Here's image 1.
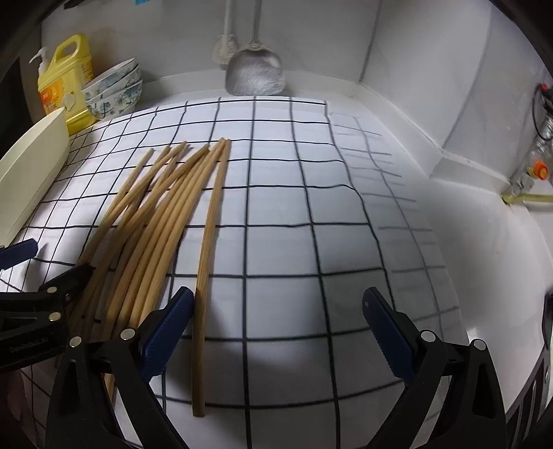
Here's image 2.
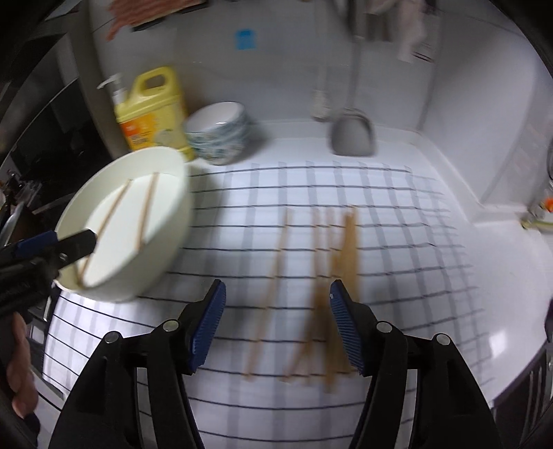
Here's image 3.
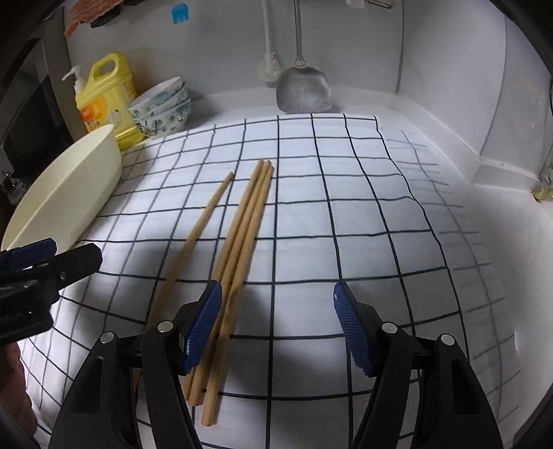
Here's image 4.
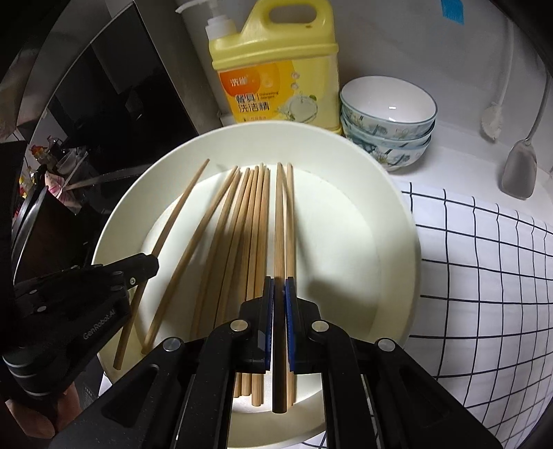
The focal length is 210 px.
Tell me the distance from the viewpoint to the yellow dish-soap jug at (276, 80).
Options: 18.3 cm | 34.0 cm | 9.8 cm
18.3 cm
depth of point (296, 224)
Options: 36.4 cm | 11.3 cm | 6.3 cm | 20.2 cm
20.2 cm
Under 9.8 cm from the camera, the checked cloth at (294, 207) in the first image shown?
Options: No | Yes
No
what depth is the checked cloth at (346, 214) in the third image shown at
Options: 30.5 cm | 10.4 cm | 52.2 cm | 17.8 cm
17.8 cm
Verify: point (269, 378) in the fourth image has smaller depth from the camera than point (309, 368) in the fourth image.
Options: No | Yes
No
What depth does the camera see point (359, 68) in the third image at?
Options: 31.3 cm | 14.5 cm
31.3 cm
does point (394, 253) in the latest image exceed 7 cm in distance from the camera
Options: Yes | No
Yes
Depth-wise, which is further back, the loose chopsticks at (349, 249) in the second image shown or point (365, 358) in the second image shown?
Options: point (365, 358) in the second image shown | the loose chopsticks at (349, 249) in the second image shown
the loose chopsticks at (349, 249) in the second image shown
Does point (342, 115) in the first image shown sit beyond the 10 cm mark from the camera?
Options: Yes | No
Yes
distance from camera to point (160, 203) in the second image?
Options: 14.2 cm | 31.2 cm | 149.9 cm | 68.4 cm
31.2 cm
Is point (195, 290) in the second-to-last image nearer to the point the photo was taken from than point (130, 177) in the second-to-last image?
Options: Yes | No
Yes
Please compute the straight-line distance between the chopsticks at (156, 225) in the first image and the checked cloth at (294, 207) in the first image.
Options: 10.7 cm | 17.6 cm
10.7 cm
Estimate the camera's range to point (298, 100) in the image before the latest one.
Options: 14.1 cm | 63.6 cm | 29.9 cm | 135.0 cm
29.9 cm
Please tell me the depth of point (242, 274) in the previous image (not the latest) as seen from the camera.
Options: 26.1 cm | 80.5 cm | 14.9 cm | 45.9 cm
14.9 cm
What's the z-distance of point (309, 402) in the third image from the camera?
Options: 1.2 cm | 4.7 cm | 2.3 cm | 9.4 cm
9.4 cm
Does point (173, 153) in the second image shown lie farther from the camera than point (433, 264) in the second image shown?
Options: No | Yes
Yes
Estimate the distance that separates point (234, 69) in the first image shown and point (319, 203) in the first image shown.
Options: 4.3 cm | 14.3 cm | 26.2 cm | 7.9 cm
26.2 cm
